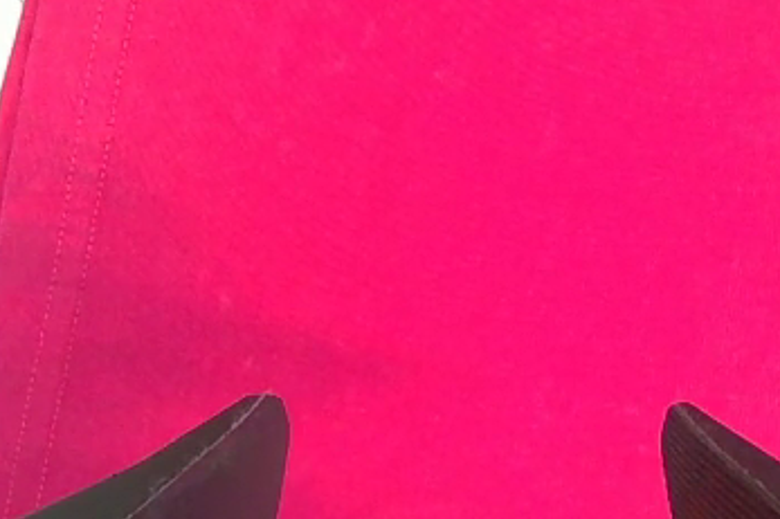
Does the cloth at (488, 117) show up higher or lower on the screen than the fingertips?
higher
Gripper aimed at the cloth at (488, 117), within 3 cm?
yes
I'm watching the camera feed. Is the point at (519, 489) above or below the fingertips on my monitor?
below
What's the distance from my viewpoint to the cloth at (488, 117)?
22.3 cm
